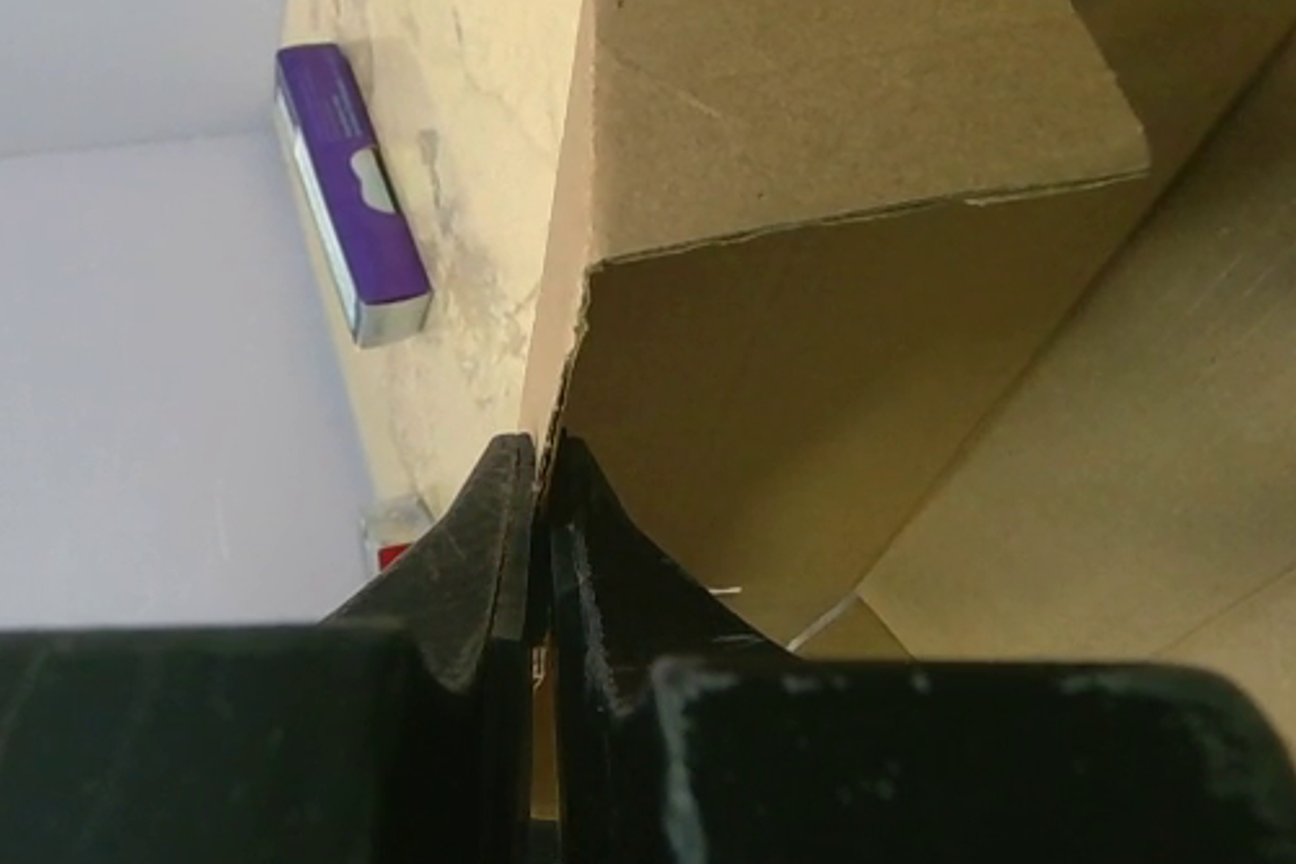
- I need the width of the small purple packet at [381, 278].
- 1.9 in
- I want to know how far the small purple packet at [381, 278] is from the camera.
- 21.9 in
